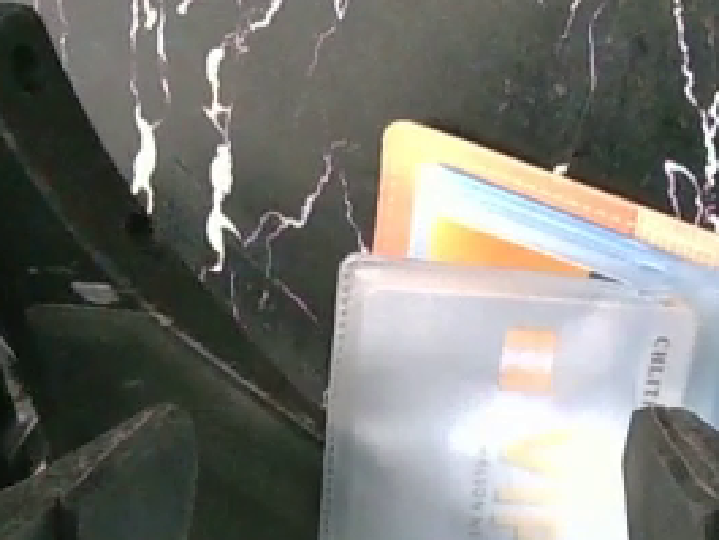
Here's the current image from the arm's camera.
z offset the spot at pixel <234, 218> from the spot at pixel <500, 74> (cm): 7.3
proximity winner the spot at pixel <131, 378> vs the spot at pixel <340, 6>: spot at pixel <131, 378>
the spot at pixel <579, 457> depth estimate (cm): 17.6
3D dist the spot at pixel <500, 74> to the spot at pixel <579, 457> (cm): 7.2
the spot at pixel <535, 449> depth from viewpoint (cm): 17.7
true distance the spot at pixel <340, 6> to the spot at pixel <183, 14> (cm): 5.8
distance camera to the spot at pixel <183, 14> (cm): 26.7
the spot at pixel <535, 449> / the spot at pixel <234, 218> distance (cm): 12.0
